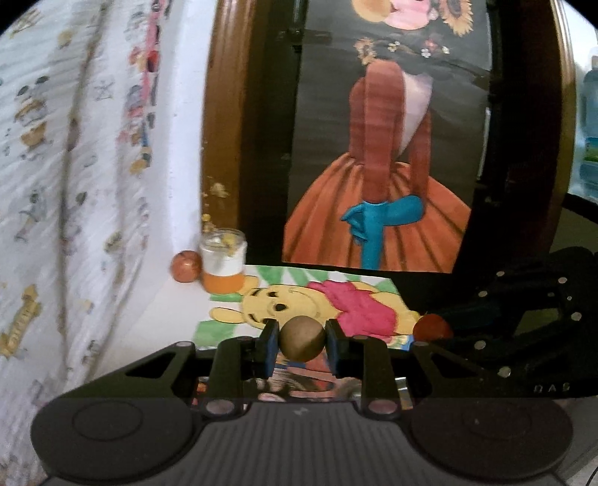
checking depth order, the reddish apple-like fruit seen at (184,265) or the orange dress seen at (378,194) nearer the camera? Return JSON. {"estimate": "reddish apple-like fruit"}
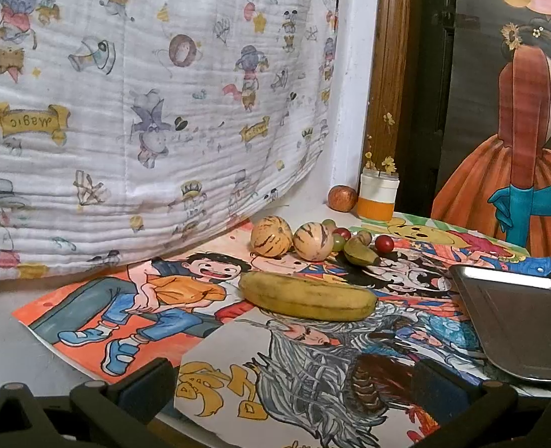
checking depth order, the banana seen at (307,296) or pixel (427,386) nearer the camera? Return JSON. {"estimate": "pixel (427,386)"}
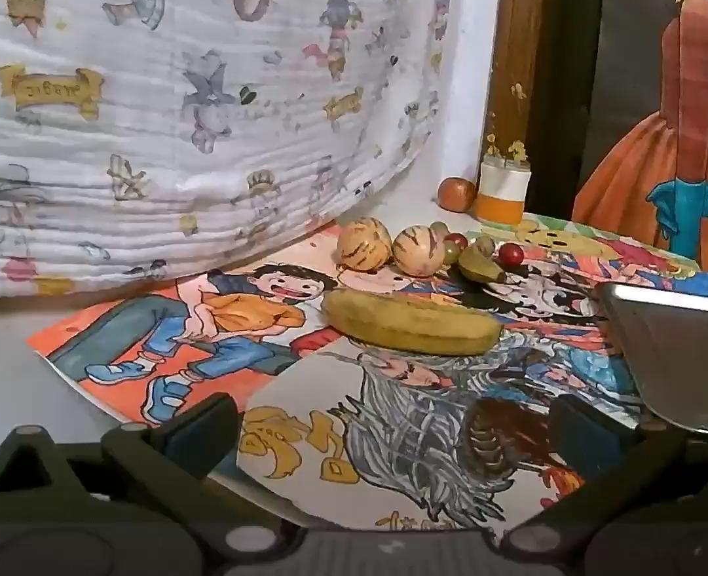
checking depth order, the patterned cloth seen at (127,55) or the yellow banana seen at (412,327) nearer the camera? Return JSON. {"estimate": "patterned cloth"}
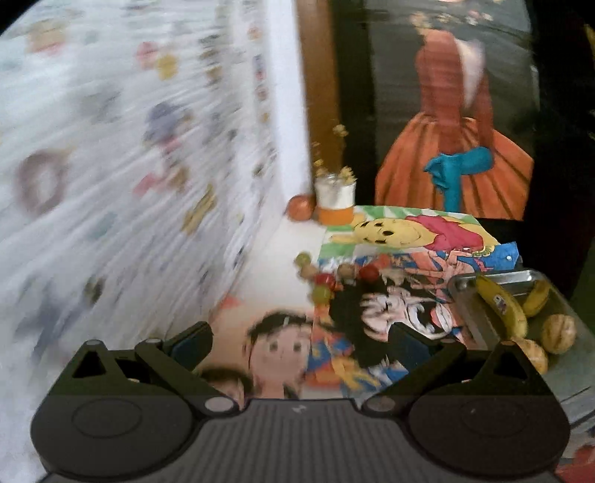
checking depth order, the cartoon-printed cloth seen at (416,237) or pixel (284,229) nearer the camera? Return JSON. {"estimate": "cartoon-printed cloth seen at (416,237)"}
